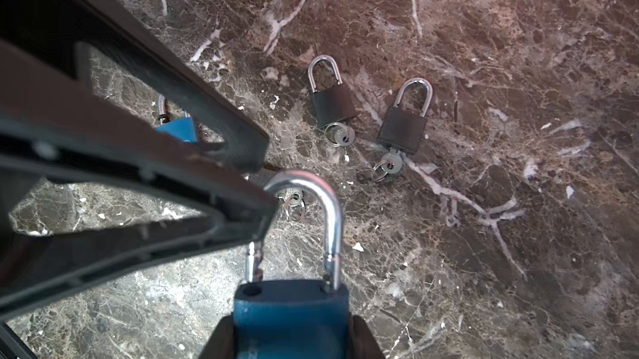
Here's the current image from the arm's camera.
Is the black padlock at column 401, row 130 thinner than 20 mm across? No
the spot where the steel shackle at column 321, row 56 is: what camera-relative move (left/right, up/down, forward/back) gets the black padlock at column 401, row 130 there? In mm, please. 62 mm left, 63 mm up, 18 mm forward
For a robot that picked up the blue padlock at column 289, row 315, which way would it carry it to reach the black padlock at column 401, row 130, left or right in the frame? Right
